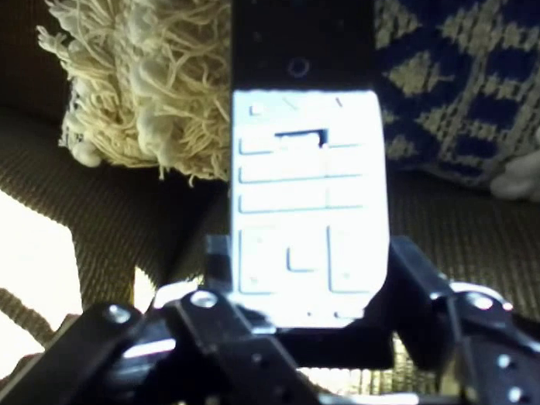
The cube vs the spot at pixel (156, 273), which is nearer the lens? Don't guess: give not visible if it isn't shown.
not visible
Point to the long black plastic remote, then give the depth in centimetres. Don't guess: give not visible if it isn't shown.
(307, 119), 16.4 cm
